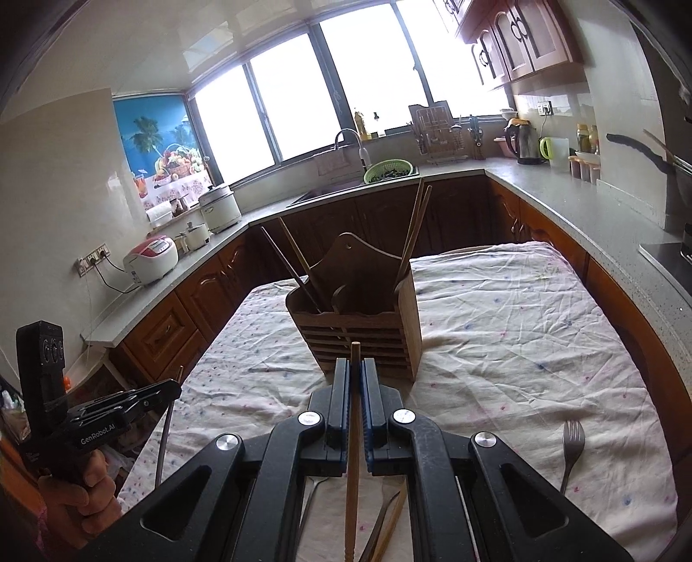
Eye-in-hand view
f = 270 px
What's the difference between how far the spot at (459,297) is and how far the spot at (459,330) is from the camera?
3 inches.
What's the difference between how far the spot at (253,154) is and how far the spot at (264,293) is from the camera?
53 inches.
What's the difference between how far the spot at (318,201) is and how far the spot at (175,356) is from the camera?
17 inches.
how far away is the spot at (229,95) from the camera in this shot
67 inches.
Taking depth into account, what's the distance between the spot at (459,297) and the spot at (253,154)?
90 inches.
